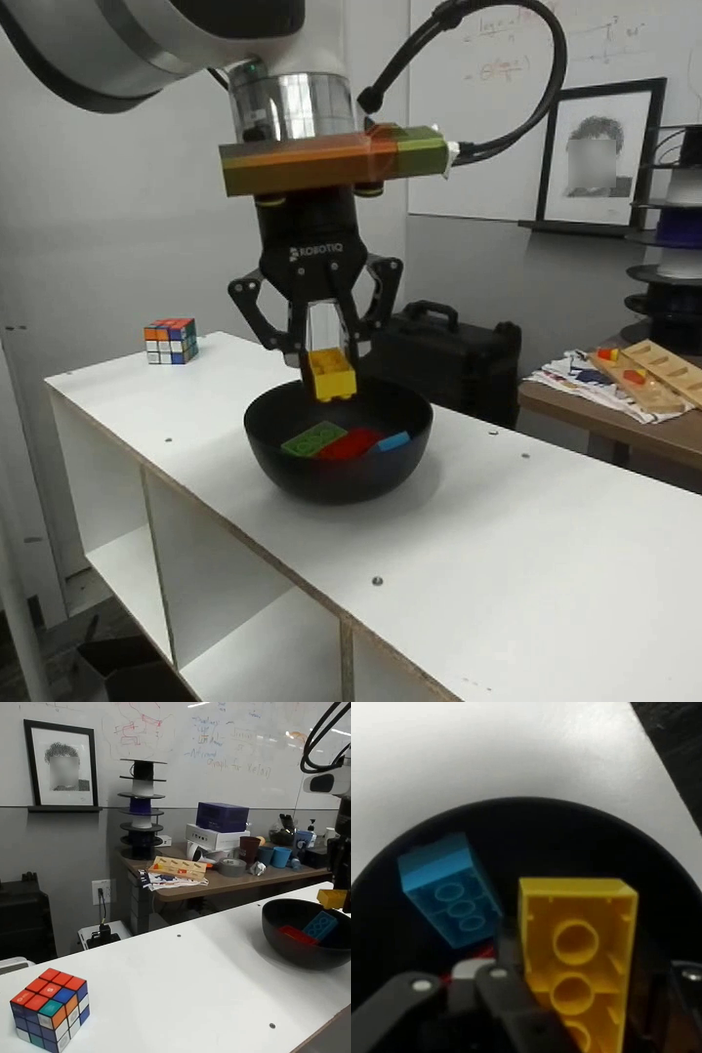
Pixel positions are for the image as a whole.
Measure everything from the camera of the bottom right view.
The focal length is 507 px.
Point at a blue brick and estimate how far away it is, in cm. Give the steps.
Location: (449, 890)
Edge pixels: (417, 909), (483, 878)
Span in the image = √((483 − 417)² + (909 − 878)²) = 73 px
Physical span ≈ 3.3 cm
Distance from the camera = focal length × physical span ÷ span in the image = 507 × 3.3 ÷ 73 = 22.9 cm
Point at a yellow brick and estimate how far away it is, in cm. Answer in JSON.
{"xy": [574, 967], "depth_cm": 15.7}
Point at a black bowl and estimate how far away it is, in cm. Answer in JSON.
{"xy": [582, 836], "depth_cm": 21.4}
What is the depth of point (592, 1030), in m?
0.161
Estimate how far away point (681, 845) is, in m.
0.259
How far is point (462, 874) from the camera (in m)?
0.210
